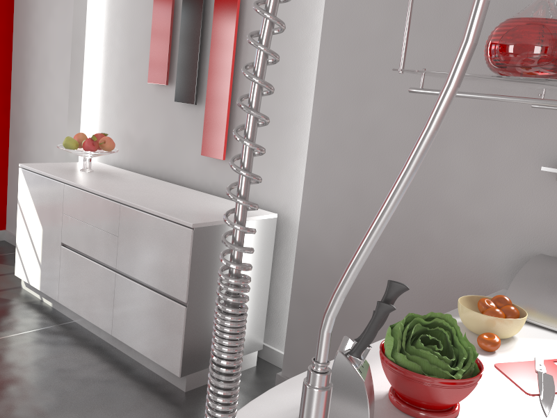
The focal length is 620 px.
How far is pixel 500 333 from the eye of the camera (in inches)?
73.2

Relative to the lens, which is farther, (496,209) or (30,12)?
(30,12)

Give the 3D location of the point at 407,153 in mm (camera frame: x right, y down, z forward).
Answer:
(556, -240, 2670)

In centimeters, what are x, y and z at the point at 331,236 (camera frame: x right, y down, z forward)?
(25, 13, 298)

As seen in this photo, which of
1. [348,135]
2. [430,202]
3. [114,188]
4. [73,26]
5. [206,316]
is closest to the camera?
[430,202]

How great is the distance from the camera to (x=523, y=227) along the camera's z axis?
2373 millimetres

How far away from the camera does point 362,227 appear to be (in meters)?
2.85

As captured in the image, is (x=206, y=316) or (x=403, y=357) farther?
(x=206, y=316)

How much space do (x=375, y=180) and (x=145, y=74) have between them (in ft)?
6.91

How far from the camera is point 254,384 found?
3.31 meters

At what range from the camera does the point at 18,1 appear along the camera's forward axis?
4.91m

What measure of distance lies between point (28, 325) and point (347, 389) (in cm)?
296

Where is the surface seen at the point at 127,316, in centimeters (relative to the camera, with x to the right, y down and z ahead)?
(-82, 58, 334)

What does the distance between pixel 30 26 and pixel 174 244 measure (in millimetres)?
2816

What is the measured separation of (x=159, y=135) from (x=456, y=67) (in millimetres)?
3830

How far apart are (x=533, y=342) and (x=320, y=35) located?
191 cm

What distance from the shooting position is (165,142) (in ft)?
13.5

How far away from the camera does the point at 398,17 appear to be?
265 cm

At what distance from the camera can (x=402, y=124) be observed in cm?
267

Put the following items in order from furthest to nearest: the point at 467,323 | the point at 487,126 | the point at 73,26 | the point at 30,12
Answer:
1. the point at 30,12
2. the point at 73,26
3. the point at 487,126
4. the point at 467,323

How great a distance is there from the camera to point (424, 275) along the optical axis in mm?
2664

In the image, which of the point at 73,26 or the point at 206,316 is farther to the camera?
the point at 73,26

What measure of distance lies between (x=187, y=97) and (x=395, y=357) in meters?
2.78
